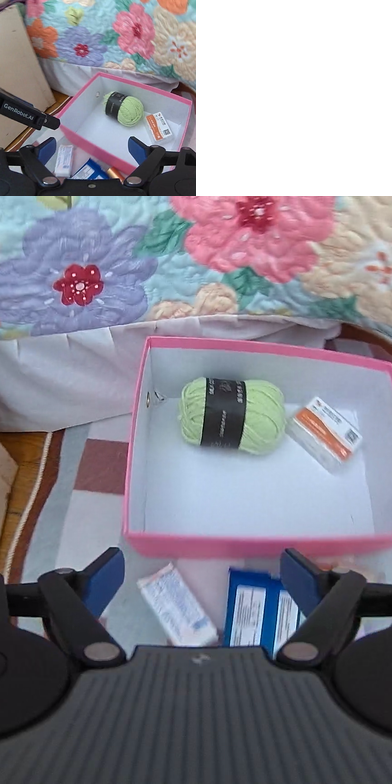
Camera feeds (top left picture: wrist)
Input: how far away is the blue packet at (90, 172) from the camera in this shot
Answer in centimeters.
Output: 32.7 centimeters
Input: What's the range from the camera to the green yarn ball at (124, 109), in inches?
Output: 14.6 inches
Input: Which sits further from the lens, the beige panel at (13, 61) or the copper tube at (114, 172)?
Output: the beige panel
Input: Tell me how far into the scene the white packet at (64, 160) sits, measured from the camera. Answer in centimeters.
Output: 35.4 centimeters
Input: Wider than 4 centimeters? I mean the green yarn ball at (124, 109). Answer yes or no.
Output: yes
